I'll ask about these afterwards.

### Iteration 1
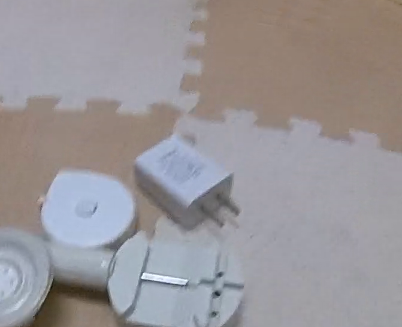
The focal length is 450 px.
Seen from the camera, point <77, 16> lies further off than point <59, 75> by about 7.3 cm.
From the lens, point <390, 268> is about 23.9 cm away.
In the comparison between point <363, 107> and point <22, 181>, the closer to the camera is point <22, 181>.

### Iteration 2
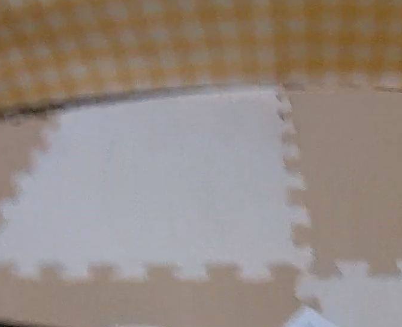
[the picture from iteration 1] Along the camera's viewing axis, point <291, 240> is 24.7 cm out.
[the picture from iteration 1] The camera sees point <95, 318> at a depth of 20.5 cm.

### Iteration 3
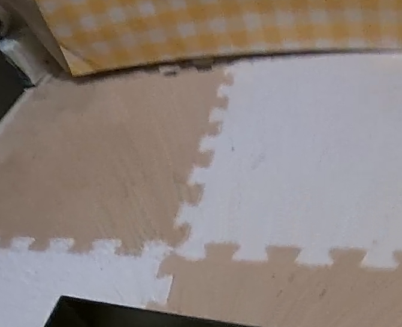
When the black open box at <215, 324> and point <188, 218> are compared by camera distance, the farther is point <188, 218>.
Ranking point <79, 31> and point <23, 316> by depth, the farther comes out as point <79, 31>.
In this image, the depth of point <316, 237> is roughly 31.5 cm.
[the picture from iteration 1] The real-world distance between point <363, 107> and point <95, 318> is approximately 26.0 cm.
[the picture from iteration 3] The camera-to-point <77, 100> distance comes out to 57.6 cm.
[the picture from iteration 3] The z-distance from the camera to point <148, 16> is 52.5 cm.
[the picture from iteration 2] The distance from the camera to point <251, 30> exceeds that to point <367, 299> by 21.0 cm.
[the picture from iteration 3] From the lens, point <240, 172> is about 38.7 cm away.
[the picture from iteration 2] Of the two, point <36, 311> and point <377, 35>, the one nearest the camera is point <36, 311>.
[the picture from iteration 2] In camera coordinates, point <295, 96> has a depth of 53.2 cm.
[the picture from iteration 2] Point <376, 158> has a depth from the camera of 41.8 cm.
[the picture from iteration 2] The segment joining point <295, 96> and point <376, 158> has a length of 14.6 cm.
